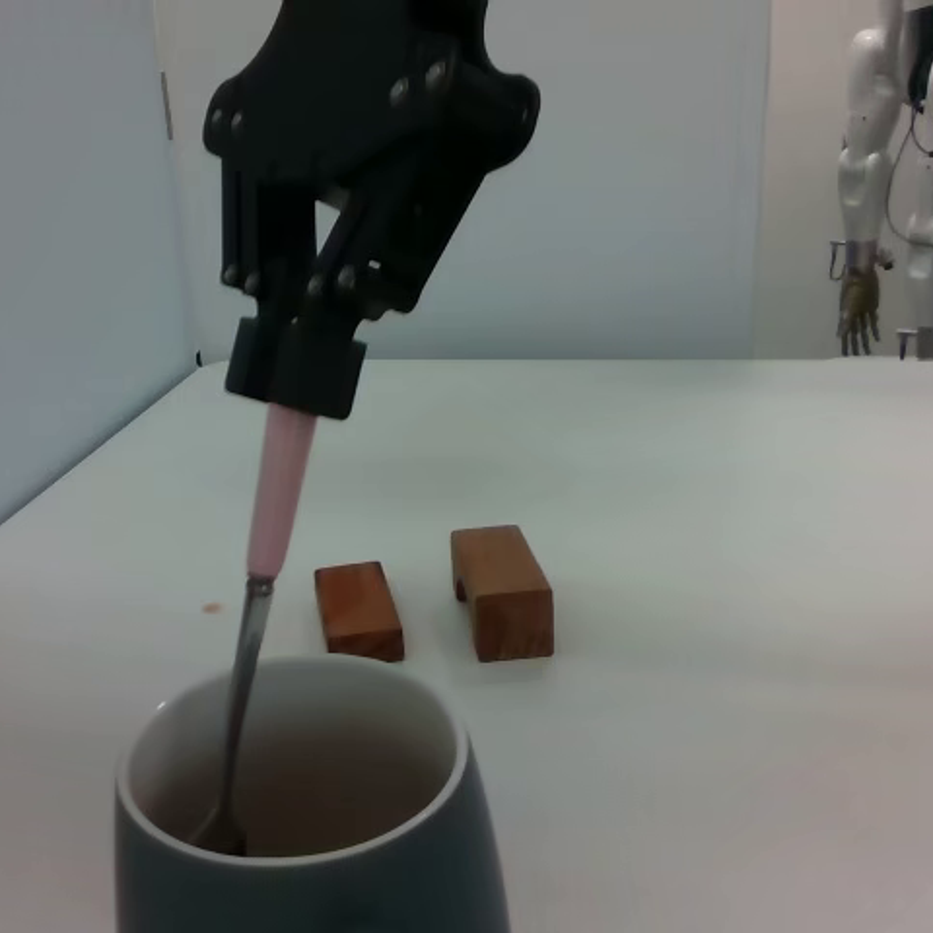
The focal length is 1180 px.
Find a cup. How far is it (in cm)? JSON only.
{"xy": [364, 817], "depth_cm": 28.4}
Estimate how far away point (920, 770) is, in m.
0.367
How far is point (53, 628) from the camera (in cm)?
50.4
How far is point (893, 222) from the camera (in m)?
1.953
